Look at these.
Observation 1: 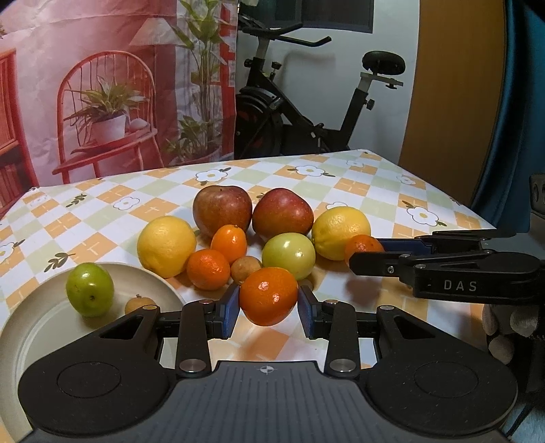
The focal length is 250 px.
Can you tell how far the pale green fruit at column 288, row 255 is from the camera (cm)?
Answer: 21.4
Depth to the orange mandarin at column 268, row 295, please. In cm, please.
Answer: 14.0
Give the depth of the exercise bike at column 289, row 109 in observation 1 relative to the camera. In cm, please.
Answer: 121.5
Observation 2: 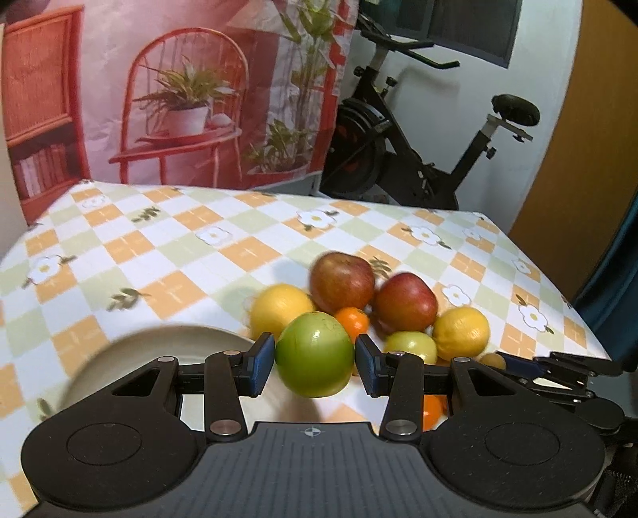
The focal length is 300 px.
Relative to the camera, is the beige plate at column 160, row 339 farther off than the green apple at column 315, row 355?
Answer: Yes.
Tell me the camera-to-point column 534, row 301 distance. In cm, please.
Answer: 37.3
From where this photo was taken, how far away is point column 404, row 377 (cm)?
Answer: 8.6
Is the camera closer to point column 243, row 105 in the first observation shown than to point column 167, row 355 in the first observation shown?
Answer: No.
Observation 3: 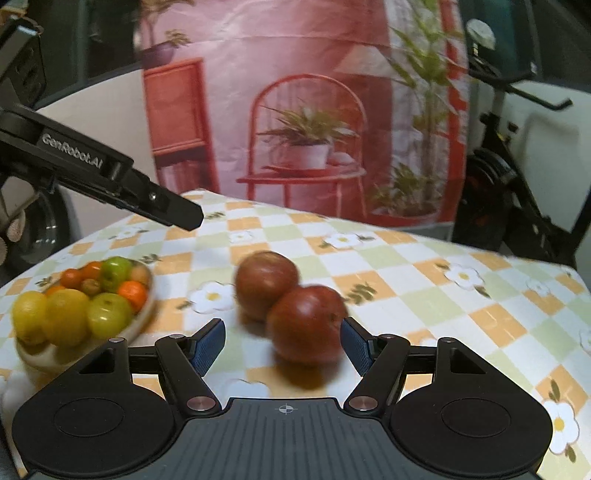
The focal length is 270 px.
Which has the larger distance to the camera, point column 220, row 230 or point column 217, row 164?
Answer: point column 217, row 164
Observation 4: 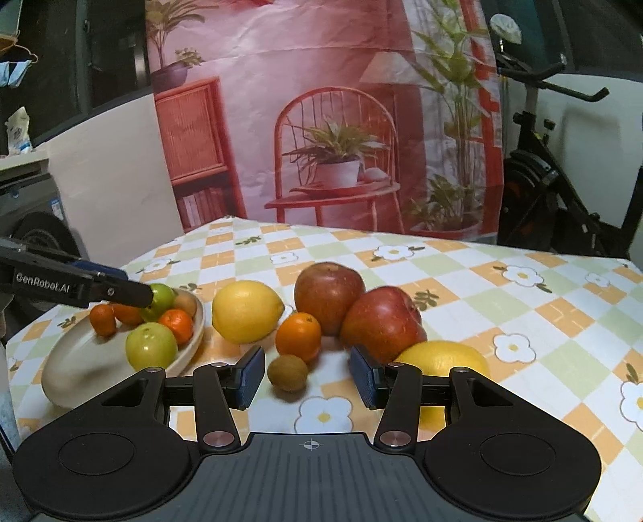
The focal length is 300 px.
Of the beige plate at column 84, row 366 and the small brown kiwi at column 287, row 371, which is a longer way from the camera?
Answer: beige plate
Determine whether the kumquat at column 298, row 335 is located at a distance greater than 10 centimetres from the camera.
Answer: Yes.
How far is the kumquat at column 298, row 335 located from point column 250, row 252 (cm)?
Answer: 28.0
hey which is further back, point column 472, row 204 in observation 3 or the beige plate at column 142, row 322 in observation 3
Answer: point column 472, row 204 in observation 3
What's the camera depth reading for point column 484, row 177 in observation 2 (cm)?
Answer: 121.8
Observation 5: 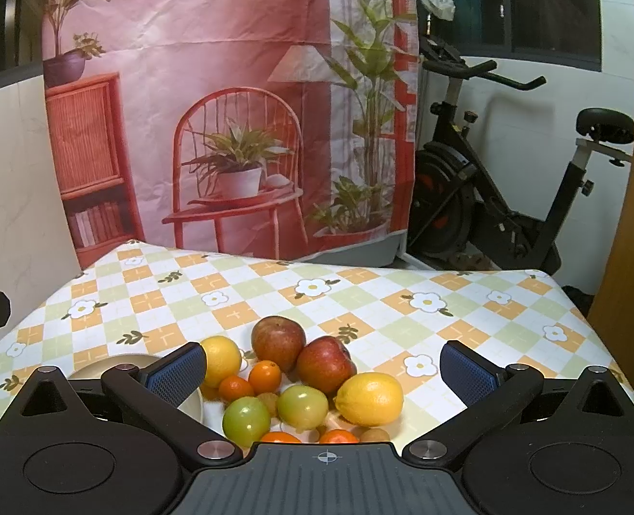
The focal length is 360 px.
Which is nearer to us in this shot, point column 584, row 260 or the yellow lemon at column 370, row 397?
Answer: yellow lemon at column 370, row 397
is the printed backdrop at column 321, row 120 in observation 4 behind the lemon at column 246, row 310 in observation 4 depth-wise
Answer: Yes.
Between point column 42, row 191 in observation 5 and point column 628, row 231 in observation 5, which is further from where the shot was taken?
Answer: point column 42, row 191 in observation 5
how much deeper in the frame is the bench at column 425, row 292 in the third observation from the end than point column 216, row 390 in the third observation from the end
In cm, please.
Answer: 8.6
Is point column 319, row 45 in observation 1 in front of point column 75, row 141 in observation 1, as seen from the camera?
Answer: No.
